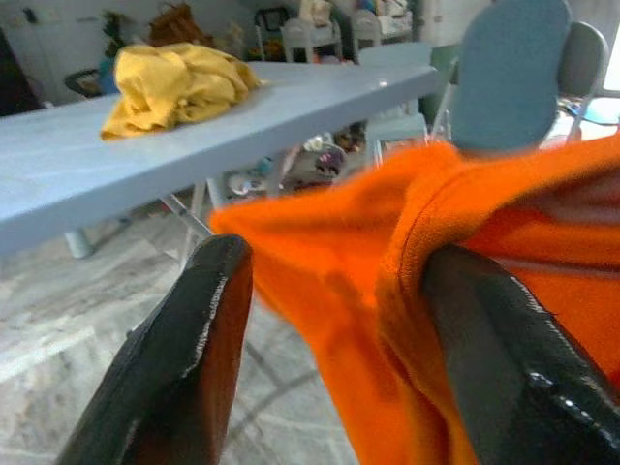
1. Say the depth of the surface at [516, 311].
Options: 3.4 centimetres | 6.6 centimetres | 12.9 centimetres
6.6 centimetres
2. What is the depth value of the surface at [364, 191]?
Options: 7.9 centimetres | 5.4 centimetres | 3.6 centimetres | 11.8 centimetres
11.8 centimetres
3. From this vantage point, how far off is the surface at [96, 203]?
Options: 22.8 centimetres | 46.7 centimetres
46.7 centimetres
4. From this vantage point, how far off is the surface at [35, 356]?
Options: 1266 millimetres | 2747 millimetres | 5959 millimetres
1266 millimetres
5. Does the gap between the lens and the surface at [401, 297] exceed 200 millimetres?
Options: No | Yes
No
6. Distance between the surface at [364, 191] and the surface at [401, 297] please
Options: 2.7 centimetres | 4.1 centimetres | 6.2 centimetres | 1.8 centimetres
4.1 centimetres
